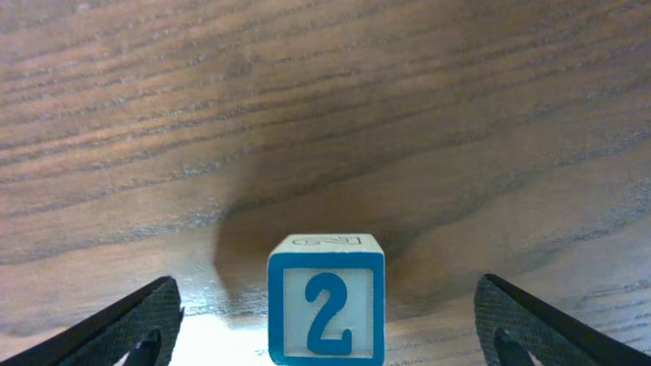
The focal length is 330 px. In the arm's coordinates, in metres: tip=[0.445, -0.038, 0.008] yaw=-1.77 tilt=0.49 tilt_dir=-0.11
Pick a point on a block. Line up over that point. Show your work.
Block: at (323, 267)
Going straight down, the gripper lands at: (321, 302)
Error right in the picture ≈ 0.002 m
Error up in the picture ≈ 0.013 m
Picture right, in the arm's axes = (cos(yaw), sin(yaw)) = (cos(-1.77), sin(-1.77)) = (-0.198, -0.980)
Picture up, in the arm's axes = (-sin(yaw), cos(yaw)) = (0.980, -0.198)
Move = error right × picture right + error up × picture up = 0.002 × (-0.198, -0.980) + 0.013 × (0.980, -0.198) = (0.012, -0.005) m
Target = tip + move = (0.445, -0.038) + (0.012, -0.005) = (0.457, -0.043) m
Length of the move = √(0.012² + (-0.005)²) = 0.013 m
Lined up already (within 0.02 m)? 0.013 < 0.02, so yes
